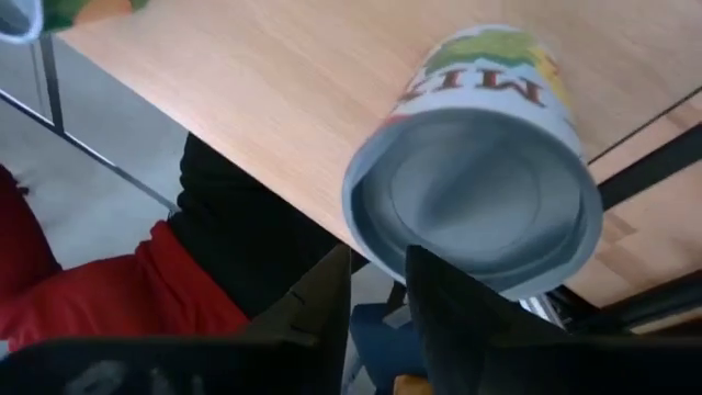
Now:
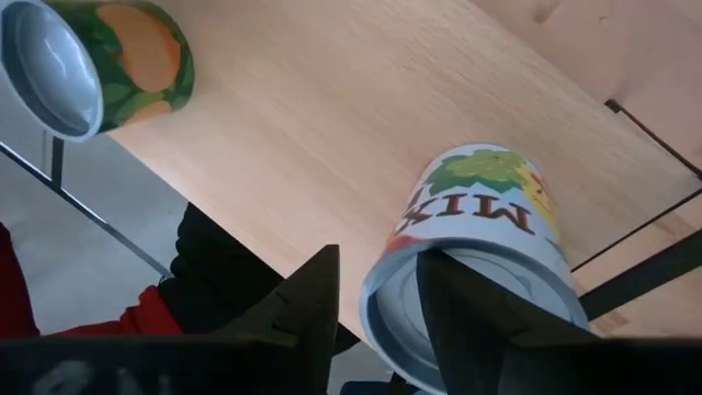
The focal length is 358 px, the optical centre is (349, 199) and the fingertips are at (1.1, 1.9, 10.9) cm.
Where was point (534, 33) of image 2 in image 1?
out of view
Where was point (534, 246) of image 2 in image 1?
[545, 118]
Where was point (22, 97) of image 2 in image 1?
out of view
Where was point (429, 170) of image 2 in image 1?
[427, 56]
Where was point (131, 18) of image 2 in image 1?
out of view
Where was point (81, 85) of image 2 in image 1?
out of view
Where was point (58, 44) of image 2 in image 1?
out of view
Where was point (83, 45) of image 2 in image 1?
out of view
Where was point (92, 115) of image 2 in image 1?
[29, 6]
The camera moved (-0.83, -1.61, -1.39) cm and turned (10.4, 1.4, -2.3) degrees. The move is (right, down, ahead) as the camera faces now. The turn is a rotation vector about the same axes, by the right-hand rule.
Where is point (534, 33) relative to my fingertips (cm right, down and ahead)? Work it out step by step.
Match in image 1: out of view, so can't triangulate
Depth ≈ 25.5 cm
Right of the camera ≈ 13.4 cm
Down from the camera ≈ -12.0 cm
Offset = (right, down, depth) - fingertips = (13.4, -12.0, 25.5) - (1.1, 1.9, 10.9) = (12.3, -13.9, 14.6) cm
Would closing now pinch that exact spot? no
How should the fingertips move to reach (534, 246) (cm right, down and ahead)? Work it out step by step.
Match in image 1: (545, 118)
Lens distortion: small
With the camera's turn undone = (545, 118) rotated by (-10.4, -1.4, 2.3) degrees = (531, 192)
Disparity in y = 192 - 246 = -54 px
Pixels from centre = 192 - 199 = -7 px
Depth = (focal length * move down - pixels from centre * move ahead) / disparity = (358 * (-1.61) - (-7) * (-1.39)) / (-54) = (-576.38 - 9.73) / (-54) = -586.11 / (-54) = 10.9 cm
Right of the camera = (x - centre x) * depth / focal length = (534 - 349) * 10.9 / 358 = 5.6 cm
Down from the camera = (y - centre y) * depth / focal length = (246 - 199) * 10.9 / 358 = 1.4 cm
Offset = (right, down, depth) - fingertips = (5.6, 1.4, 10.9) - (1.1, 1.9, 10.9) = (4.5, -0.5, 0.0) cm
Would closing now pinch that exact spot? maybe
